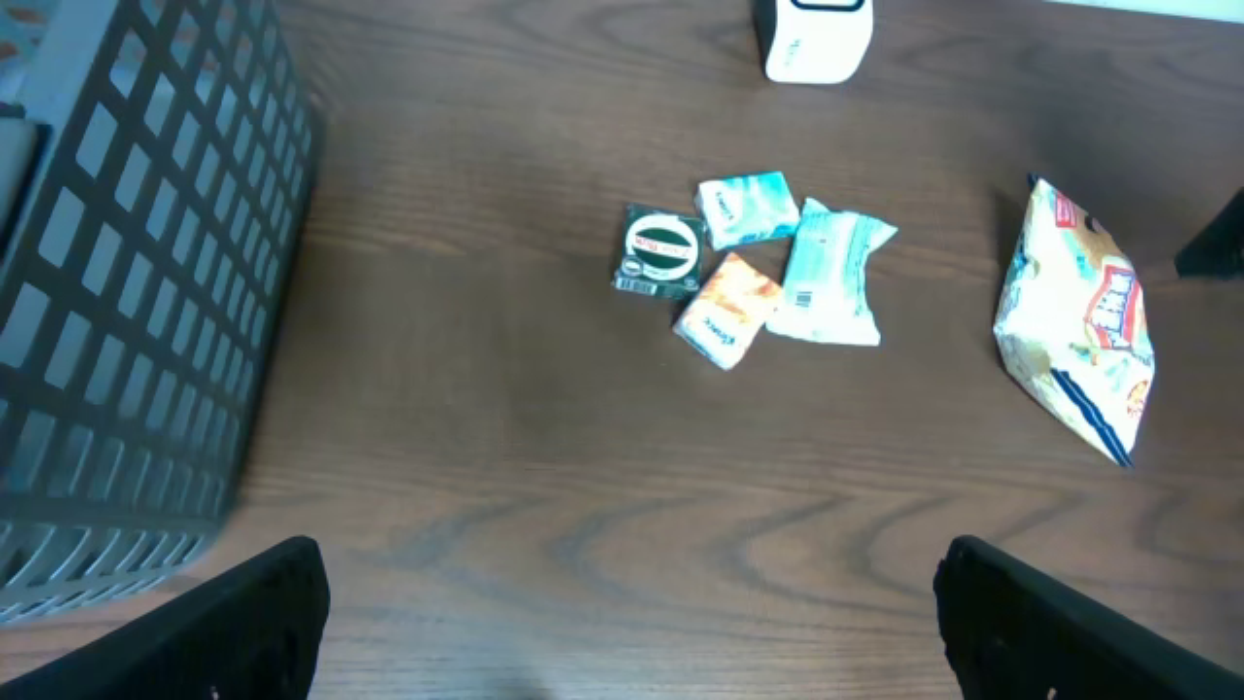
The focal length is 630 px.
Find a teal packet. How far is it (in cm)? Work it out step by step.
Location: (745, 203)
Edges: (705, 217), (794, 200)
Span in pixels = sqrt((794 - 705)^2 + (217 - 200)^2) = 91 px
Real span: about 7.5 cm
Distance = focal length * real span / span in pixels = 630 * 7.5 / 91 = 51.9 cm
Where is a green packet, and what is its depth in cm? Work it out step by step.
Location: (663, 242)
Edges: (653, 296), (669, 212)
Span in pixels = sqrt((669 - 653)^2 + (296 - 212)^2) = 86 px
Real span: about 6.7 cm
Distance = focal length * real span / span in pixels = 630 * 6.7 / 86 = 49.1 cm
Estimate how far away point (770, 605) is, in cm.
42.5
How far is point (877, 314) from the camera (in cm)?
51.3
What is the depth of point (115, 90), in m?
0.227
